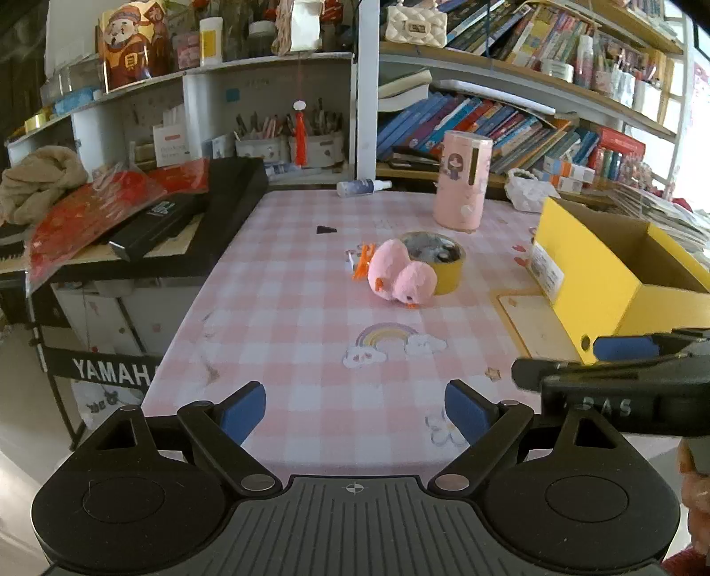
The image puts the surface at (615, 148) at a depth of 67.7 cm.
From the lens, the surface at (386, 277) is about 35.1 cm away.
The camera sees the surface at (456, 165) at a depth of 47.8 cm.
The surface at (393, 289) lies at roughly 35.2 cm from the camera.
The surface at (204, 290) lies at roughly 38.7 cm from the camera.
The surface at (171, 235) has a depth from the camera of 47.5 cm.
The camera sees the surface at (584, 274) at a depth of 30.5 cm.
